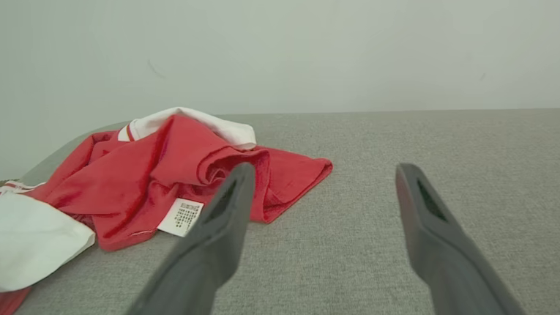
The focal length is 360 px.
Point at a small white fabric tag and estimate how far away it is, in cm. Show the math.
Pixel: (172, 221)
Edges: (170, 233), (191, 201)
Apparent span = √((191 − 170)² + (233 − 201)²) = 38 px
True span ≈ 2.6 cm
Distance from the camera = focal length × true span ÷ apparent span = 360 × 2.6 ÷ 38 = 24.6 cm
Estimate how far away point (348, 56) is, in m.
0.603
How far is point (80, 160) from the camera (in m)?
0.289
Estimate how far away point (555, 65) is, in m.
0.621
